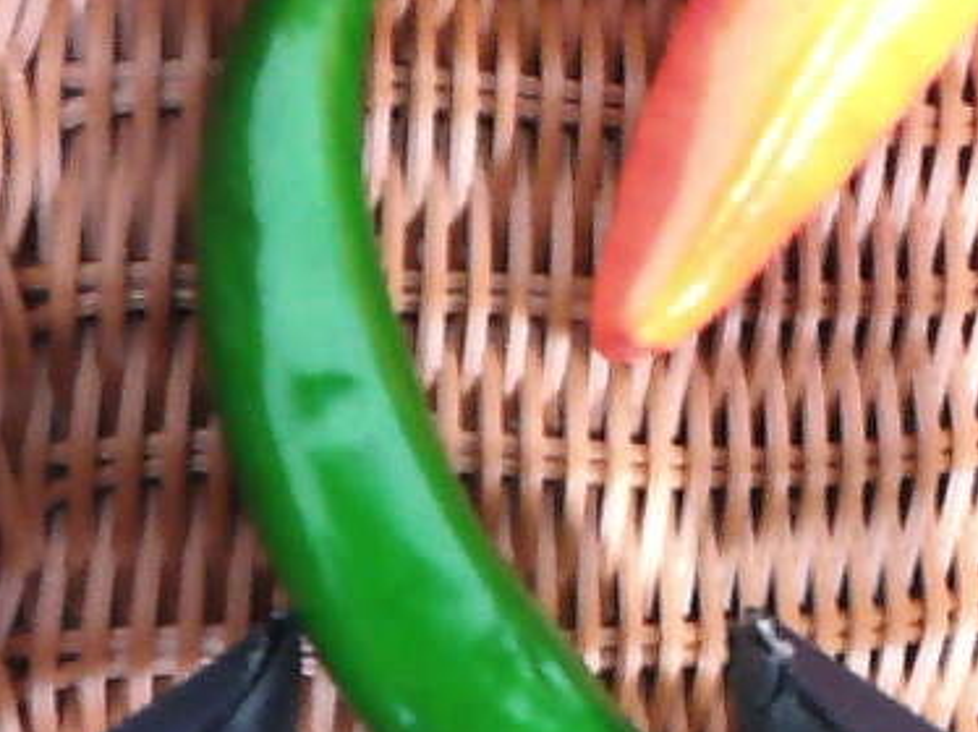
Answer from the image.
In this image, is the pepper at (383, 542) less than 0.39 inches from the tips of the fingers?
Nope.
